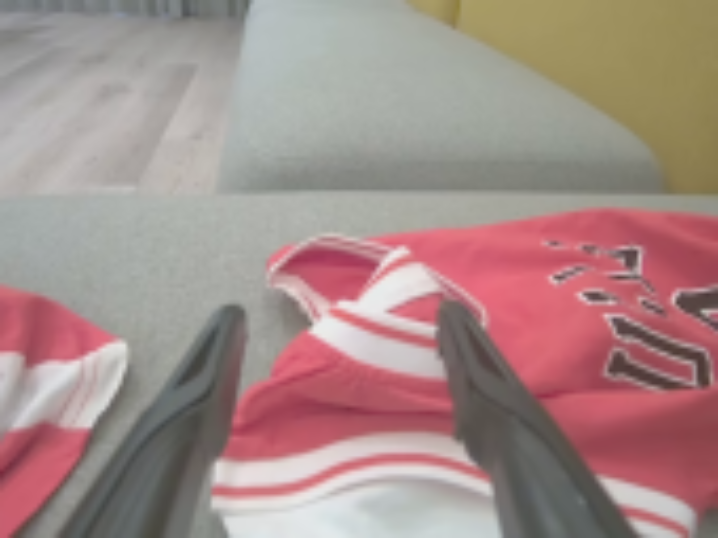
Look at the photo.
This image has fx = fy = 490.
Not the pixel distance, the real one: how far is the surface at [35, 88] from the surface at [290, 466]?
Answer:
About 206.6 centimeters.
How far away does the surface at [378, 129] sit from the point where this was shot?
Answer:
About 56.4 centimeters.
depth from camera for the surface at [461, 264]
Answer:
About 25.0 centimeters.
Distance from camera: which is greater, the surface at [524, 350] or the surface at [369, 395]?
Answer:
The surface at [524, 350].
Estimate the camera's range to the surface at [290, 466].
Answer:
About 16.3 centimeters.
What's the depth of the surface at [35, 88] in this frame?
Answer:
About 170.7 centimeters.
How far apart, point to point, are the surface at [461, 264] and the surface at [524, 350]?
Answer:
About 6.8 centimeters.
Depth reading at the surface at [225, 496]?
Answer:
About 15.7 centimeters.
